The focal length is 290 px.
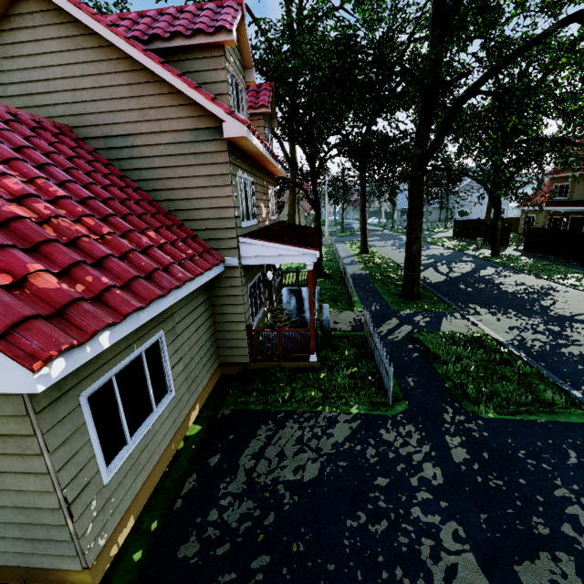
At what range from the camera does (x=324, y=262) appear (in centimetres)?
2488

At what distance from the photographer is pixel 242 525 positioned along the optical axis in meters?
4.34

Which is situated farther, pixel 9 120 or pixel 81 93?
pixel 81 93

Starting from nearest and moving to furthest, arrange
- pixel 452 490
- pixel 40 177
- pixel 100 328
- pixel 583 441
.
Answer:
pixel 100 328 < pixel 40 177 < pixel 452 490 < pixel 583 441

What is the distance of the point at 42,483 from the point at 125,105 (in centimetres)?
734

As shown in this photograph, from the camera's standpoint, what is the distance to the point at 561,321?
11.3 meters

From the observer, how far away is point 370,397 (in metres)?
7.13

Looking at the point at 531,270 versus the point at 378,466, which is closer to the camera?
the point at 378,466

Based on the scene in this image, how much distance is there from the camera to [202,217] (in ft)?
23.8

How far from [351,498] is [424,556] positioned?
3.77 feet

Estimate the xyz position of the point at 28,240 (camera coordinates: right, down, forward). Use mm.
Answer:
(-3099, -607, 3438)

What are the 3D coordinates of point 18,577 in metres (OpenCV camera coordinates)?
(-3.53, 3.68, 3.77)

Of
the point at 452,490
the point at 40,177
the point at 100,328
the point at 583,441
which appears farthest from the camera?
the point at 583,441

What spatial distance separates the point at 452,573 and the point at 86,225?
6991mm

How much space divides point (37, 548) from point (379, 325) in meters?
10.5

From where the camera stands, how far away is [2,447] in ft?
10.2

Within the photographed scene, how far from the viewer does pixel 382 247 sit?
3272cm

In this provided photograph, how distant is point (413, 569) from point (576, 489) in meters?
3.23

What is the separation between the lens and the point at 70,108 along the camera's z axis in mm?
6801

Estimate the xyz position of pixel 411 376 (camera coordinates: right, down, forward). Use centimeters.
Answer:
(330, 232, 804)

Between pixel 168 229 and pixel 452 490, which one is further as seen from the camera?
pixel 168 229

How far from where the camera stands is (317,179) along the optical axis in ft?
57.7

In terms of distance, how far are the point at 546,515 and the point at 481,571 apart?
1.53 meters
